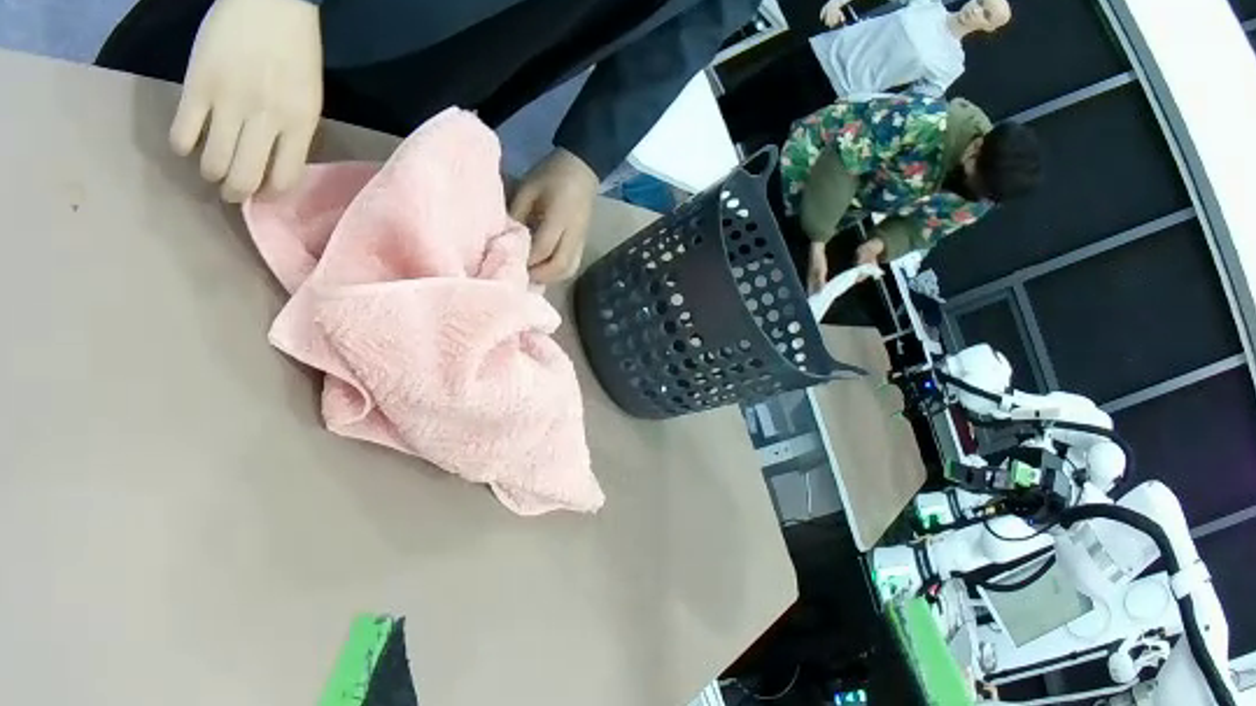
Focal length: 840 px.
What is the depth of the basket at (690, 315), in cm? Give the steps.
Physical size: about 20.2 cm
Opposite edges: (665, 218), (740, 402)
Apparent size = sqrt((740 - 665)^2 + (402 - 218)^2) = 199 px
Depth = focal length * physical size / apparent size = 840 * 20.2 / 199 = 85.3 cm
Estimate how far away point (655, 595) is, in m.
0.852
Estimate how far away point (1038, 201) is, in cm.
454.6
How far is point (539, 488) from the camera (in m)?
0.661
